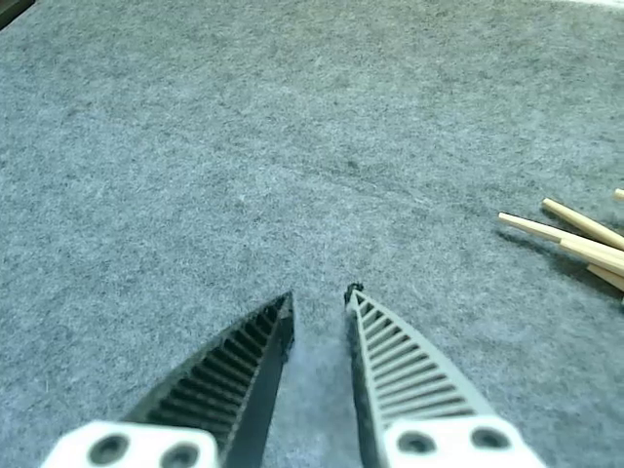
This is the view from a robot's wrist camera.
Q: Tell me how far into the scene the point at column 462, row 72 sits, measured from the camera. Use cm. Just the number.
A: 25.5
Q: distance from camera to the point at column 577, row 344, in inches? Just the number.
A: 6.6
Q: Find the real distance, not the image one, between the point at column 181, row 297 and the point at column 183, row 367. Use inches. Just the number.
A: 4.5
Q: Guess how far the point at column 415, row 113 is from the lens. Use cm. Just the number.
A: 24.5
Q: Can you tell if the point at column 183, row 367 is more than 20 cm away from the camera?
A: no
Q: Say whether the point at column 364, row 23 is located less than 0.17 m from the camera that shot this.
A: no
